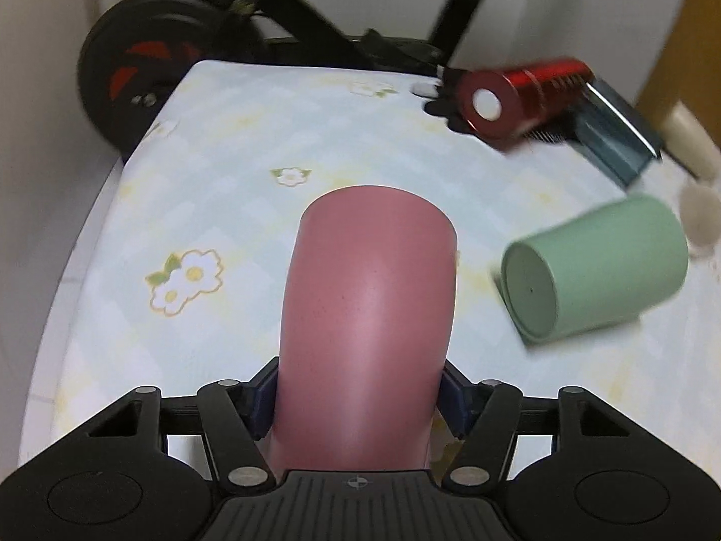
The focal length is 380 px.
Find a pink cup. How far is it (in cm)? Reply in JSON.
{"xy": [369, 293], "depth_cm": 11.4}
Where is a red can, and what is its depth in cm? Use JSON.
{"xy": [501, 103], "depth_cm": 24.6}
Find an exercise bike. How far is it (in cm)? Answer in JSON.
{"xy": [190, 7], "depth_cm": 47.8}
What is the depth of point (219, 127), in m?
0.256
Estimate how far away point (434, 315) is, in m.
0.122
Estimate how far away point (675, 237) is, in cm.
14.9
